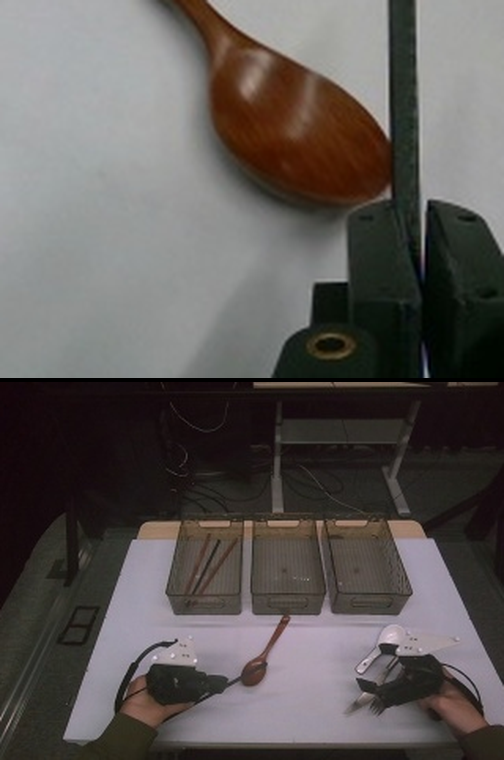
Question: What depth does the camera see the spot at (255, 15) at? Use metres. Roughly is fine.
Answer: I'd say 0.21 m.

Question: Distance of the spot at (497, 261) from the lens? Use metres. Roughly is fine.
Answer: About 0.08 m.

Question: how far away is the spot at (289, 182) from the camera in this shot
Use metres. Roughly is fine.
Answer: 0.16 m, roughly.

Question: I'd like the distance from the camera to the wooden spoon at (291, 130). Use metres. Roughly is fine.
Answer: Close to 0.17 m.

Question: what's the real distance the spot at (171, 240) to the wooden spoon at (291, 130)
Use metres. Roughly is fine.
Answer: Close to 0.04 m.

Question: Range to the spot at (39, 190)? Use metres. Roughly is fine.
Answer: 0.17 m.

Question: Estimate depth: the spot at (122, 360). Use metres. Roughly is fine.
Answer: Around 0.14 m.

